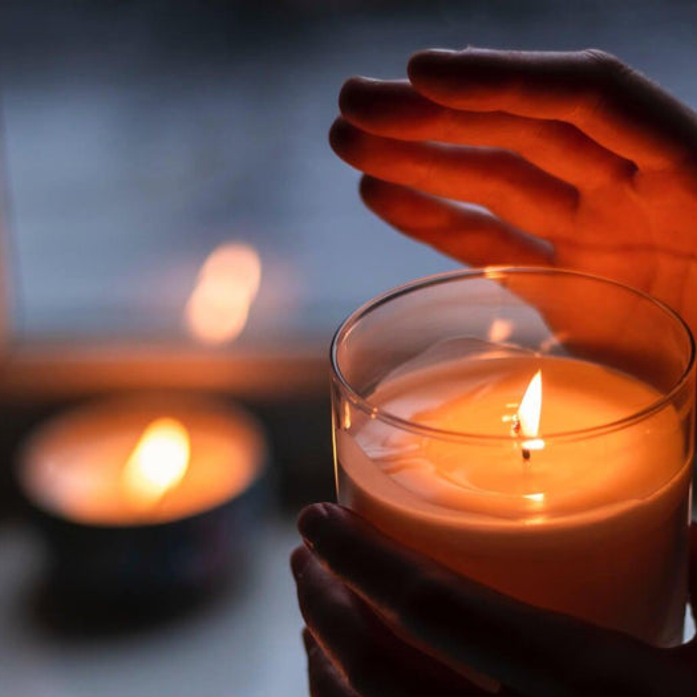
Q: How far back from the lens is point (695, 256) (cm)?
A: 48.9 centimetres
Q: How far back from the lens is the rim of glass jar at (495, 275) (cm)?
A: 46.0 centimetres
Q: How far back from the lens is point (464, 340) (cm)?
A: 47.4 centimetres
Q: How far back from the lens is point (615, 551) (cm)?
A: 40.6 centimetres
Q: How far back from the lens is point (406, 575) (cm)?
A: 39.0 centimetres
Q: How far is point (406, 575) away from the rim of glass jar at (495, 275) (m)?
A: 0.098 metres
